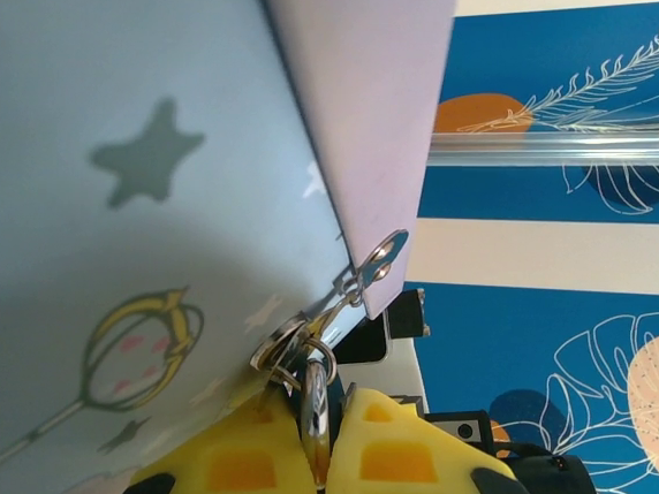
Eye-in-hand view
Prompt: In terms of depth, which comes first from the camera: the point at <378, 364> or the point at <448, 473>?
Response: The point at <448, 473> is nearer the lens.

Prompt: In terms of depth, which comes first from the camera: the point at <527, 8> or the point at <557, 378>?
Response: It looks like the point at <527, 8> is nearer.

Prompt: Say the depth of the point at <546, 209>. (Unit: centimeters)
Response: Estimated at 74.4 centimetres.

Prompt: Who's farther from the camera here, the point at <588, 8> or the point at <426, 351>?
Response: The more distant is the point at <426, 351>.

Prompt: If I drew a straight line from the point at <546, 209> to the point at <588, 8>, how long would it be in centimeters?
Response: Roughly 31.4 centimetres in a straight line.

